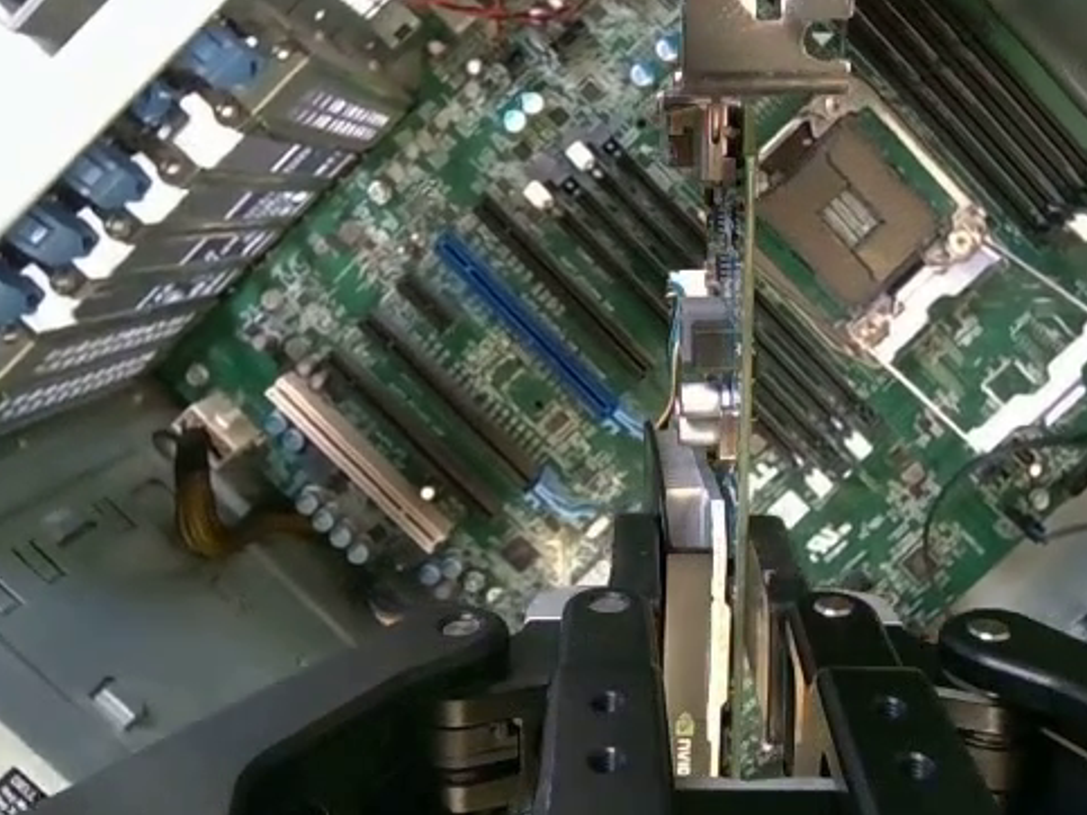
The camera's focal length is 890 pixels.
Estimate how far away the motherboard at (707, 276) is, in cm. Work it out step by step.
Physical span ≈ 31.0 cm
Opposite edges: (390, 568), (994, 14)
Span in the image = √((994 - 390)² + (568 - 14)²) = 820 px
Depth = focal length · physical span / span in the image = 890 · 31.0 / 820 = 33.6 cm
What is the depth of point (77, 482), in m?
0.27
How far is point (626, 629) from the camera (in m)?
0.10
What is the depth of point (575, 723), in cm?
8.1
